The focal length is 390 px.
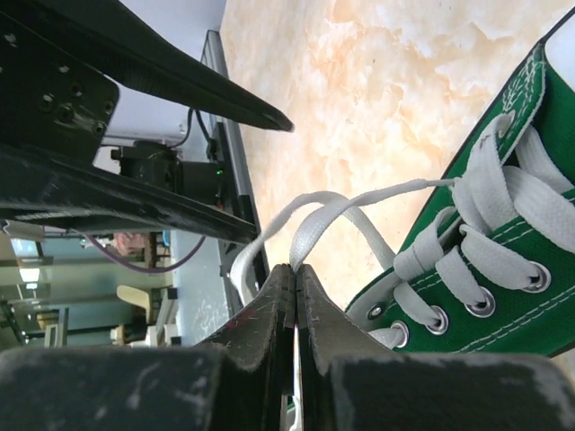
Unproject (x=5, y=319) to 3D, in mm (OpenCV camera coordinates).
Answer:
(-3061, 1131, 4326)

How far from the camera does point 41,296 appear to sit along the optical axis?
14.490 feet

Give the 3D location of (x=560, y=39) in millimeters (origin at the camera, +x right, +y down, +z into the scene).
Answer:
(81, -53, 111)

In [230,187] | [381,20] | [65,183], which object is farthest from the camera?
[230,187]

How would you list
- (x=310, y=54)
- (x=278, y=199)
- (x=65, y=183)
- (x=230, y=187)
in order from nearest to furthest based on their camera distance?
(x=65, y=183) < (x=310, y=54) < (x=278, y=199) < (x=230, y=187)

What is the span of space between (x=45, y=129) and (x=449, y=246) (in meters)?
0.145

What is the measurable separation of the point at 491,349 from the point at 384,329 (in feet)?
0.124

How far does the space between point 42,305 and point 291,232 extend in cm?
498.3

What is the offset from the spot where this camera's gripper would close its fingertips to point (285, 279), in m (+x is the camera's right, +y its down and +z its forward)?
(-0.004, -0.001, -0.026)

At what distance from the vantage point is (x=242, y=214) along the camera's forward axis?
1.610 feet

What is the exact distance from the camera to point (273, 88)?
42.0cm

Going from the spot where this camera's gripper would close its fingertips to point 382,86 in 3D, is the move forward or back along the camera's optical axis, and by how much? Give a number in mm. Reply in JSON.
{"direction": "forward", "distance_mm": 98}

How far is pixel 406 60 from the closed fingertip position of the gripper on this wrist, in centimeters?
15.2

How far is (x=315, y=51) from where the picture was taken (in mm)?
331

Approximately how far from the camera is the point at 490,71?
0.569ft

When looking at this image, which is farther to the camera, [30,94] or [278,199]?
[278,199]

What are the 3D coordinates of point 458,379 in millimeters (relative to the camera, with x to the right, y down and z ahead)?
(14, 14, 31)

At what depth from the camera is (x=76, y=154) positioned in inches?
6.01

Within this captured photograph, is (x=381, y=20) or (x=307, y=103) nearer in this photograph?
(x=381, y=20)

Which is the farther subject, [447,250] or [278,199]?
[278,199]

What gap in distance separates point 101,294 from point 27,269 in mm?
805

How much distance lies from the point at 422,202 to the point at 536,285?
11.3cm

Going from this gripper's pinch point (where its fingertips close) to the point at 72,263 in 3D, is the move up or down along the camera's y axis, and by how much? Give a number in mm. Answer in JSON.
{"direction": "down", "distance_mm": 525}

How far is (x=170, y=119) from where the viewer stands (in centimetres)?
83.2

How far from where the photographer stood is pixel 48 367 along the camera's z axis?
0.110ft

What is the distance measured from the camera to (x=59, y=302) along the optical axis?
4473 mm
